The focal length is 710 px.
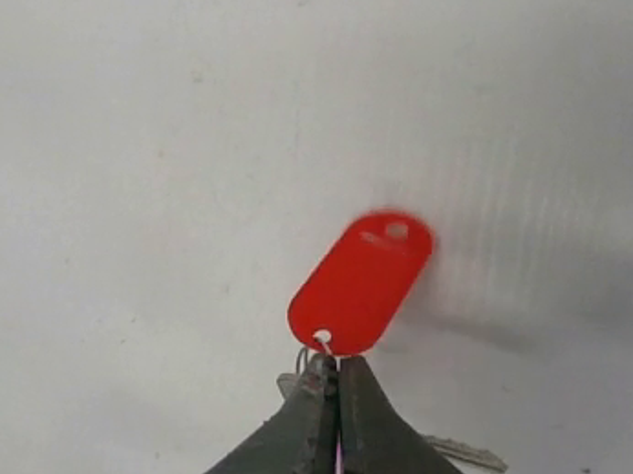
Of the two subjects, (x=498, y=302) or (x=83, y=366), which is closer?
(x=498, y=302)

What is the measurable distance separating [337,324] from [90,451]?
0.128 m

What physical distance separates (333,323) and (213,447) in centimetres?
7.5

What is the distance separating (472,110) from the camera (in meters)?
0.176

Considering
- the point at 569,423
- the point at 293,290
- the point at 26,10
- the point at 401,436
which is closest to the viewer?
the point at 401,436

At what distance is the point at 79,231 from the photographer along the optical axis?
0.254 meters

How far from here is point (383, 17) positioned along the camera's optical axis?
0.626ft

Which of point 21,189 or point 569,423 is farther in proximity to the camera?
point 21,189

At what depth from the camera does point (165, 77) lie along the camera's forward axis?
0.764 feet

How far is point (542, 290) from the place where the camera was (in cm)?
16.5

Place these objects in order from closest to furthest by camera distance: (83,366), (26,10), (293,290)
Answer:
1. (293,290)
2. (83,366)
3. (26,10)

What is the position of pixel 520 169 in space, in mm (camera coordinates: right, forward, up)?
(49, 169, 16)

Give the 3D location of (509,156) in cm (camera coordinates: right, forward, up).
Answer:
(4.6, 17.1, 1.9)

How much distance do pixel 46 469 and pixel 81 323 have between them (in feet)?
0.194

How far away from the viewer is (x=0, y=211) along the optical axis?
27.8 cm

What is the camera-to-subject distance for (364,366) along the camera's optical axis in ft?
0.443

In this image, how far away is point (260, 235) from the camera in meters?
0.211

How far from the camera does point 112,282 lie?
0.244 metres

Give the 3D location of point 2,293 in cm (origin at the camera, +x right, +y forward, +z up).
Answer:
(-12.1, 27.8, -2.2)

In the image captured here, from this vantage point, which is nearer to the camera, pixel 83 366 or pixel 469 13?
pixel 469 13

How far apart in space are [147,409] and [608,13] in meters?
0.178

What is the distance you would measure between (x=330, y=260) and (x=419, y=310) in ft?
0.087
